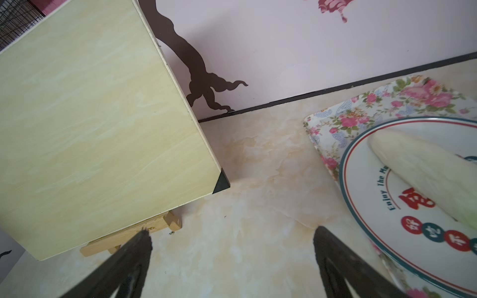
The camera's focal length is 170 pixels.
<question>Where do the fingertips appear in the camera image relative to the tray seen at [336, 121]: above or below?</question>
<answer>below</answer>
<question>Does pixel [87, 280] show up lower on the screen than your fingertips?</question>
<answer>yes</answer>
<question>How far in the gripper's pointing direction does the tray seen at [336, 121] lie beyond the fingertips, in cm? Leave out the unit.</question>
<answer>24.8</answer>
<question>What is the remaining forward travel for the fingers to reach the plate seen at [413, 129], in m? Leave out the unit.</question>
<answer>0.159</answer>
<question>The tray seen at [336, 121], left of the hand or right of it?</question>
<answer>right</answer>
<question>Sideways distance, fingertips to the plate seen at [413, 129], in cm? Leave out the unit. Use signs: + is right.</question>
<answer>25.4</answer>
